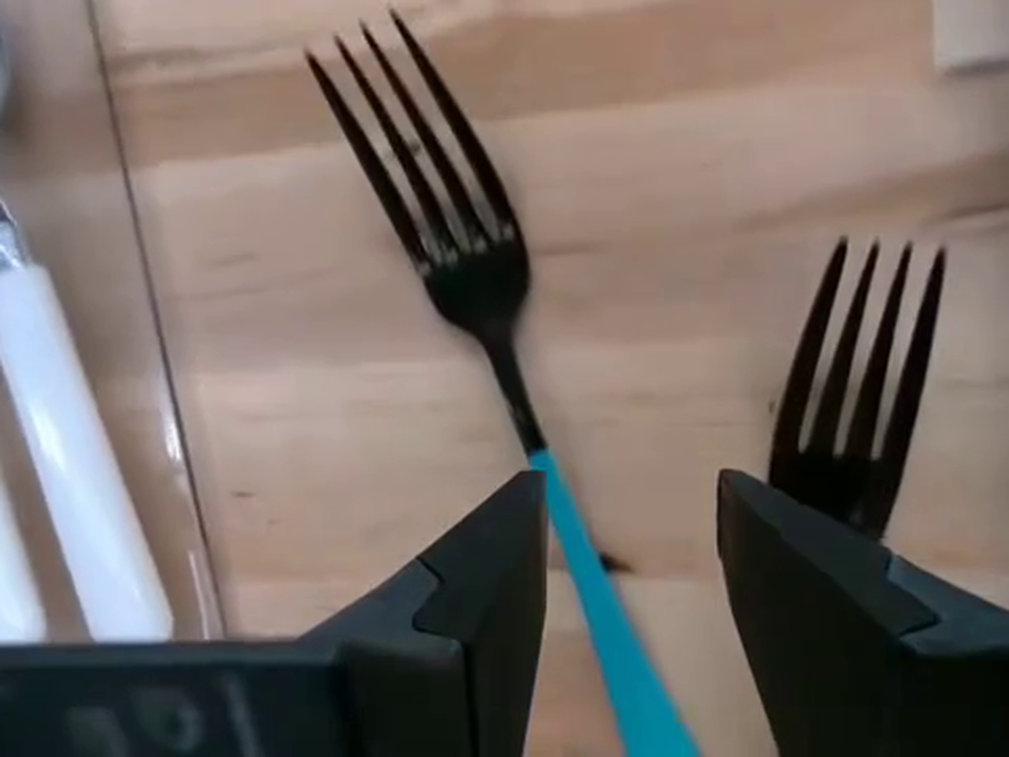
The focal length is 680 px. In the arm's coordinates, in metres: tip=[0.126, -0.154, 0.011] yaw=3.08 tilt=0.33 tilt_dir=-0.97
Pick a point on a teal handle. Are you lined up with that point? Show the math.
Teal handle: at (595, 589)
Spot straight below the gripper: (654, 462)
Gap right in the picture ≈ -0.010 m
Gap up in the picture ≈ -0.026 m
Picture right, in the arm's axes = (cos(yaw), sin(yaw)) = (cos(3.08), sin(3.08)) = (-0.998, 0.062)
Picture up, in the arm's axes = (-sin(yaw), cos(yaw)) = (-0.062, -0.998)
Move = gap right × picture right + gap up × picture up = -0.010 × (-0.998, 0.062) + (-0.026) × (-0.062, -0.998) = (0.012, 0.025) m
Goal = tip + move = (0.126, -0.154) + (0.012, 0.025) = (0.138, -0.129) m
Length of the move = √(0.012² + 0.025²) = 0.028 m
Lined up (within 0.02 m)? 0.028 ≥ 0.02, so no
